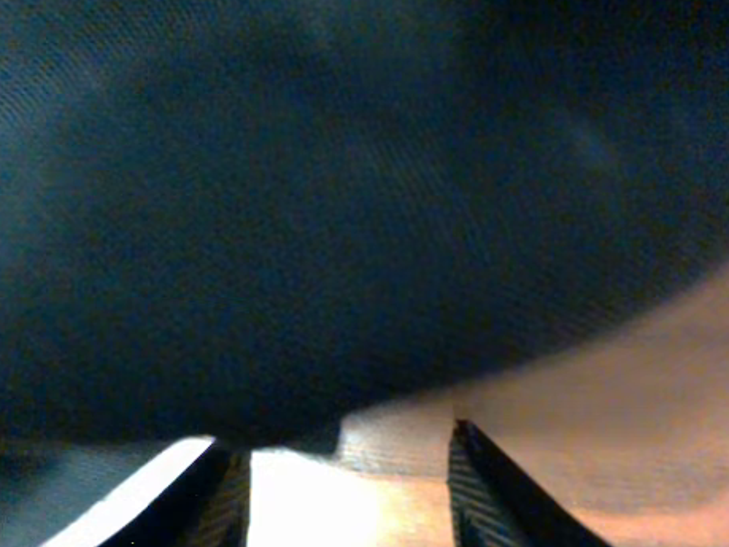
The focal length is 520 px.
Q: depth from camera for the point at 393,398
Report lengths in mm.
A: It's about 104 mm away.
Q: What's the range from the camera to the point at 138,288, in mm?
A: About 100 mm.
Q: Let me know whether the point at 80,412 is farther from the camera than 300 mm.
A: No
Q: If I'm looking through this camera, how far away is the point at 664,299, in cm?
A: 10.0 cm.
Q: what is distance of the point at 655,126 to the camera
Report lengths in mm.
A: Estimated at 99 mm.
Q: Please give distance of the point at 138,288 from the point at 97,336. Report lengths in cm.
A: Estimated: 1.3 cm.
